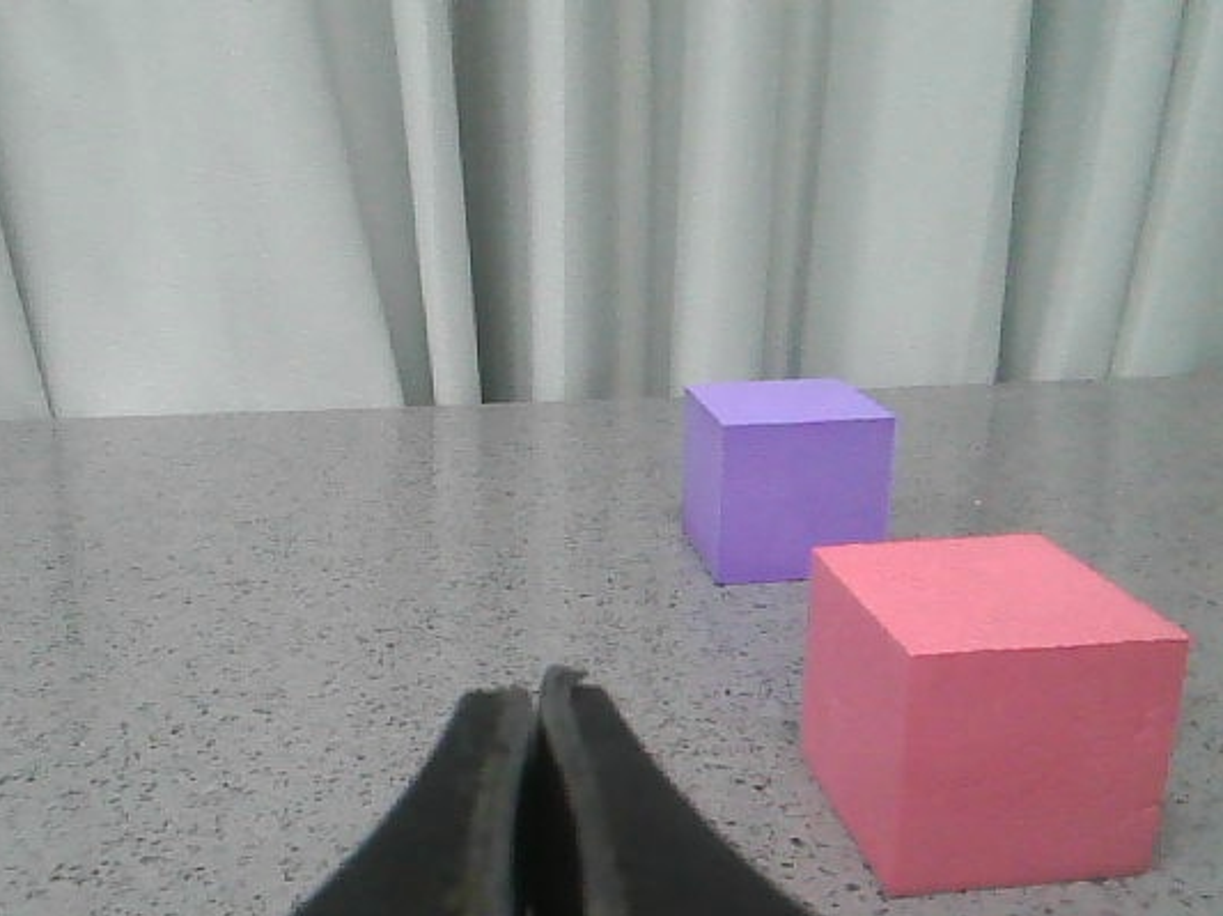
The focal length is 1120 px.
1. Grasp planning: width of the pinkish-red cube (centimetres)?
Around 8.4cm.
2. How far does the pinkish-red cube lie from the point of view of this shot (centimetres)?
Around 23.1cm.
